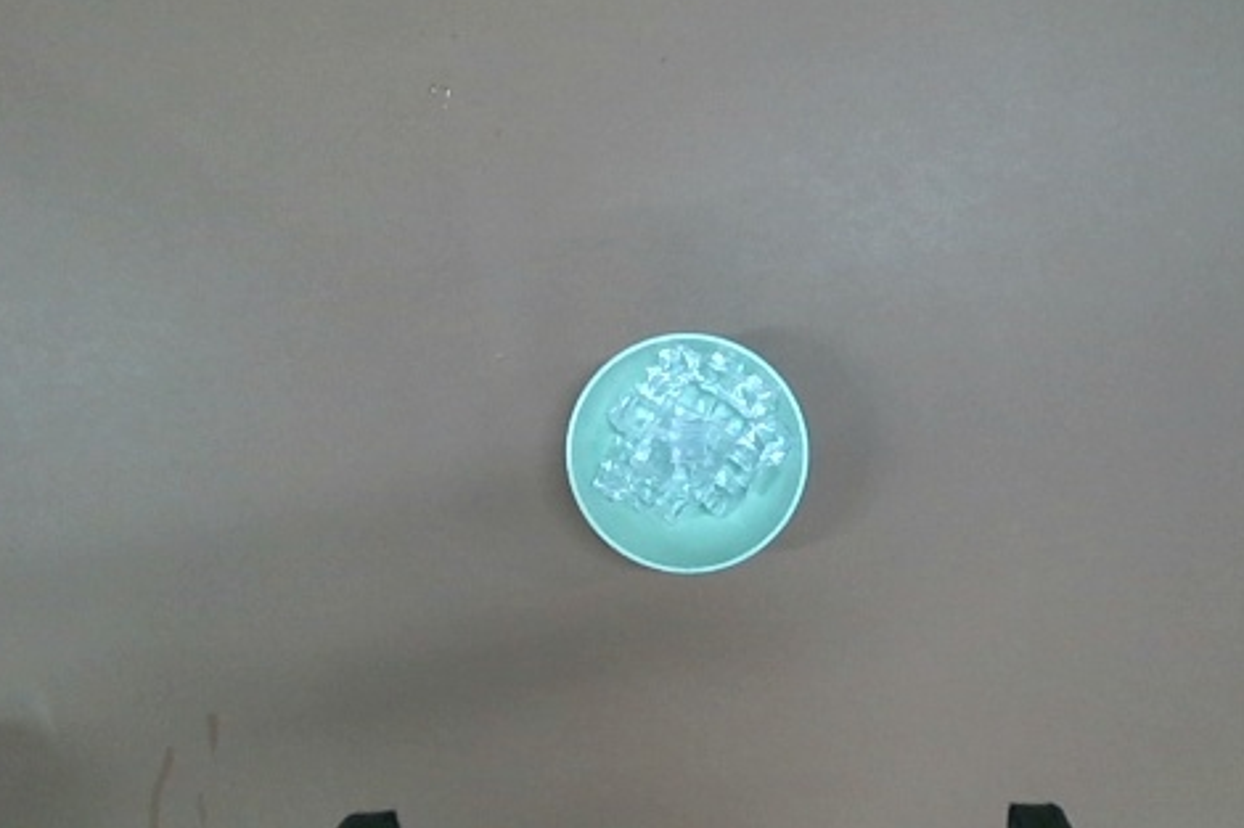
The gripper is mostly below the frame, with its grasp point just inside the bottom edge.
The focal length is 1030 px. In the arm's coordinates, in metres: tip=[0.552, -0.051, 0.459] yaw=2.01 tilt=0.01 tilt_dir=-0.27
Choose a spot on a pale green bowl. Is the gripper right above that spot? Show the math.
Pale green bowl: at (700, 543)
Going straight down, the gripper lands at: (751, 465)
Error right in the image ≈ -0.031 m
Error up in the image ≈ -0.045 m
Image right, in the arm's axes = (cos(yaw), sin(yaw)) = (cos(2.01), sin(2.01)) = (-0.425, 0.905)
Image up, in the arm's axes = (-sin(yaw), cos(yaw)) = (-0.905, -0.425)
Move = error right × image right + error up × image up = -0.031 × (-0.425, 0.905) + (-0.045) × (-0.905, -0.425) = (0.054, -0.009) m
Goal = tip + move = (0.552, -0.051) + (0.054, -0.009) = (0.606, -0.060) m
Distance to move = √(0.054² + (-0.009)²) = 0.055 m
Lined up (within 0.02 m)? 0.055 ≥ 0.02, so no
